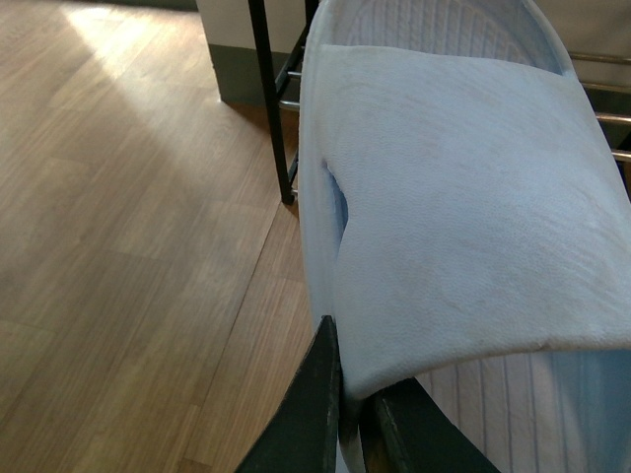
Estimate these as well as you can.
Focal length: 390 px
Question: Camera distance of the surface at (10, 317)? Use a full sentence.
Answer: From the lens, the surface at (10, 317) is about 22.4 inches away.

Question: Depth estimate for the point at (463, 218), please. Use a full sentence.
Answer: Seen from the camera, the point at (463, 218) lies at a depth of 2.9 inches.

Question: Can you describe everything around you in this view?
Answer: A pale blue-white item with a ribbed inner surface fills much of the right side, with dark gripper fingers below it. Behind it is a rack with a dark frame and metal bars. The floor is brown and wood-patterned, with light shining on it at the upper left.

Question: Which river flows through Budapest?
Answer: The Danube.

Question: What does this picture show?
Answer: It shows a pale blue-white item close up at a dark gripper, above a wood-patterned floor with a metal rack behind.

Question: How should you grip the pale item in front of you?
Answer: Firmly, by one edge.

